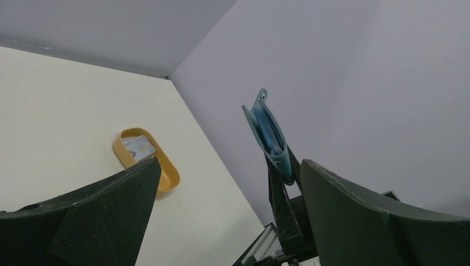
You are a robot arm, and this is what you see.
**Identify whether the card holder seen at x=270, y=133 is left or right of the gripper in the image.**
Right.

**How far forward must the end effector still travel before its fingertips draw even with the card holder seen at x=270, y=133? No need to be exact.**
3 in.

